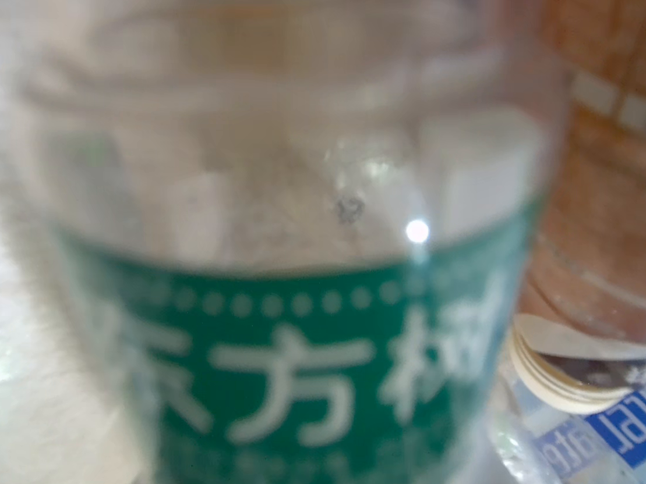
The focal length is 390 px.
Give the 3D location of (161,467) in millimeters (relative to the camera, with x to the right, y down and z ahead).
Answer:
(-31, 41, 80)

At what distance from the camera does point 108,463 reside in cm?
9.9

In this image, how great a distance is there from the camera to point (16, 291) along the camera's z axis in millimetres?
65

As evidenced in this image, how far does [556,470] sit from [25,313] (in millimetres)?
140

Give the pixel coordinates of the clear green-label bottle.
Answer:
(290, 382)

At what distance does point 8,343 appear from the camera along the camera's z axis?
0.231 ft

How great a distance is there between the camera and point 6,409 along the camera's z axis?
79mm

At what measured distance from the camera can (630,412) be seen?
0.127 meters

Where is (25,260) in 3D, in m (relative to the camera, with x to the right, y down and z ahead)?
(-0.047, 0.003, 0.063)

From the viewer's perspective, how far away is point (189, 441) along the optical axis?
0.076 metres

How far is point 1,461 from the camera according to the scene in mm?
86

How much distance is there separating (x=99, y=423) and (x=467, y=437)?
81 millimetres

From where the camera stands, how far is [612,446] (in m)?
0.121
